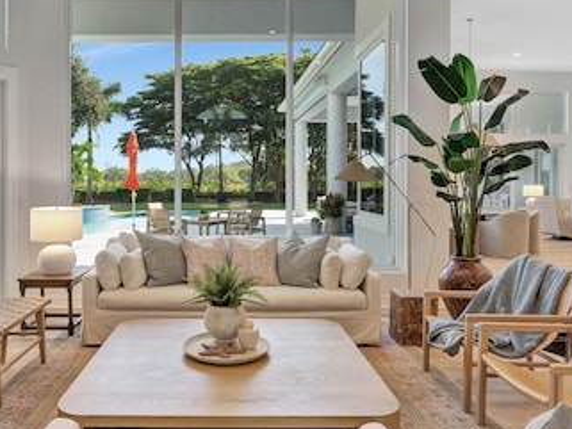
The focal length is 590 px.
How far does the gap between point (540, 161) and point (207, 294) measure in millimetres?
13700

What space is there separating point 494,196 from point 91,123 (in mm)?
11507

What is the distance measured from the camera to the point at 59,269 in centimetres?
463

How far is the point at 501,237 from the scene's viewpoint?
9543 millimetres

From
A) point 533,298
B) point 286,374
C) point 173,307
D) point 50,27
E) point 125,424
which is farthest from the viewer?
point 50,27

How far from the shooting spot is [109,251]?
175 inches

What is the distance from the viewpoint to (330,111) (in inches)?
248

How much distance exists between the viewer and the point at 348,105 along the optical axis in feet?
21.0

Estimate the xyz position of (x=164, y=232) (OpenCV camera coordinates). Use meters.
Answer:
(-1.26, 0.18, 6.00)

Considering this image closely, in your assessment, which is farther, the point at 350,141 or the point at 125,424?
the point at 350,141

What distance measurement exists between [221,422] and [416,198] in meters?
4.00

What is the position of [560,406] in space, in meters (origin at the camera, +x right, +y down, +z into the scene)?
(0.52, 0.37, 1.22)

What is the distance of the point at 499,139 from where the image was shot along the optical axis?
14069 millimetres

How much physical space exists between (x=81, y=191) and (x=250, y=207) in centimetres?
174

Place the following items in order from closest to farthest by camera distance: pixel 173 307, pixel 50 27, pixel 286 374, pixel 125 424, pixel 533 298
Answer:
pixel 125 424, pixel 286 374, pixel 533 298, pixel 173 307, pixel 50 27

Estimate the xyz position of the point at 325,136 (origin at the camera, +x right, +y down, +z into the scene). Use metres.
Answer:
(0.39, -0.84, 6.29)

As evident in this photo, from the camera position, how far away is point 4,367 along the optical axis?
11.7 feet

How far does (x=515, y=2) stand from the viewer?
9.03 metres

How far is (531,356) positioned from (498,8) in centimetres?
726

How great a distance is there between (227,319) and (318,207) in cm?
327

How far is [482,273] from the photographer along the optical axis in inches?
184

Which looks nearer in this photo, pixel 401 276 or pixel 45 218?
pixel 45 218

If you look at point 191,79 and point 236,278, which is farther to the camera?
point 191,79
